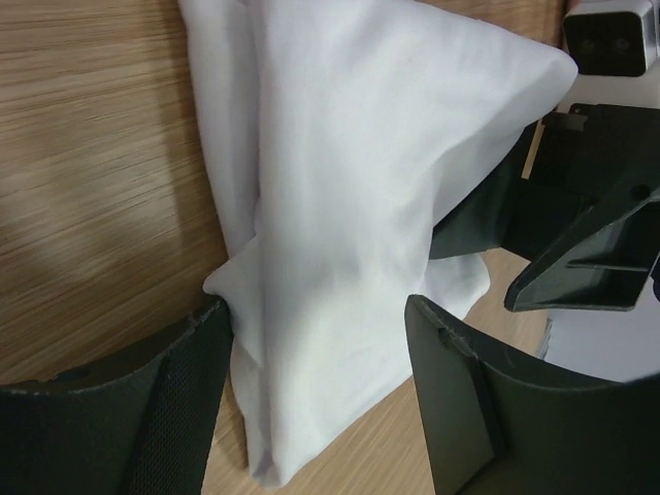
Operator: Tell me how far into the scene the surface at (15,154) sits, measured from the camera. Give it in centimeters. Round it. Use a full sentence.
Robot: The range from the camera to the surface at (15,154) is 9 centimeters.
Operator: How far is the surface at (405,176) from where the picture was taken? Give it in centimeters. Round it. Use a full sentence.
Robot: The distance between the lens and the surface at (405,176) is 18 centimeters.
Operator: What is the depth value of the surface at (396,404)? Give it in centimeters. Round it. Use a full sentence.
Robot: The photo places the surface at (396,404) at a depth of 29 centimeters.
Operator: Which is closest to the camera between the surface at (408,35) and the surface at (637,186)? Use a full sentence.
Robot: Out of the surface at (408,35) and the surface at (637,186), closest to the camera is the surface at (408,35).
